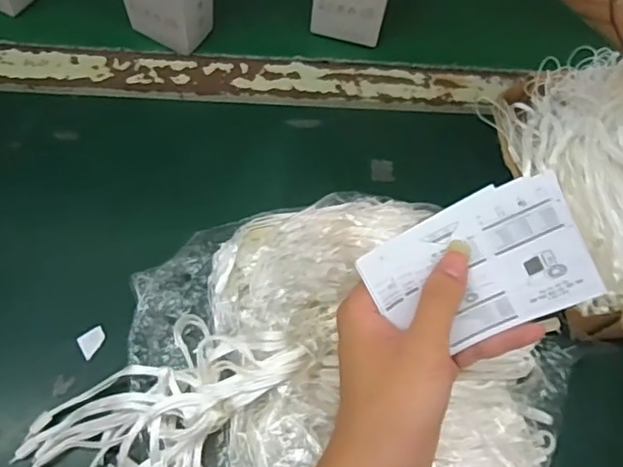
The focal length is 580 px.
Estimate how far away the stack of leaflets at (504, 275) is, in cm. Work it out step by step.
Opposite edges: (380, 314), (576, 226)
Actual size ≈ 11.9 cm
Apparent size = √((576 - 380)² + (314 - 226)²) = 215 px
Distance = focal length · actual size / apparent size = 580 · 11.9 / 215 = 32.1 cm
